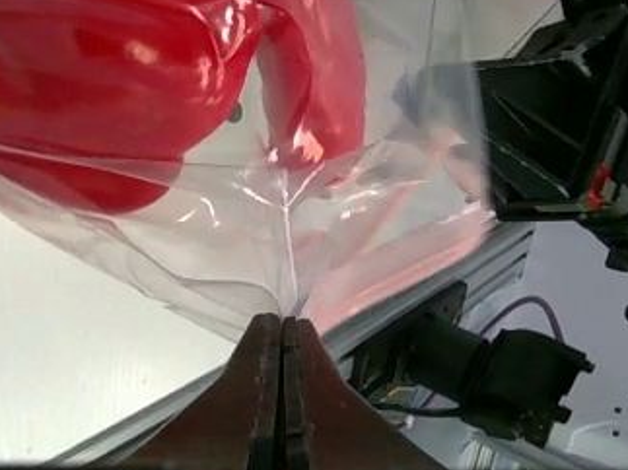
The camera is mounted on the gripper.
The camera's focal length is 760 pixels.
- depth reading for the surface at (183,131): 16 centimeters
- the surface at (181,61) observed depth: 16 centimeters
- range to the surface at (483,125): 31 centimeters
- range to the surface at (321,395): 10 centimeters
- the surface at (98,187) depth: 16 centimeters
- the surface at (183,131) to the surface at (483,125) straight line: 18 centimeters
- the surface at (502,296) depth (from camera): 92 centimeters
- depth reading for the surface at (104,300): 35 centimeters
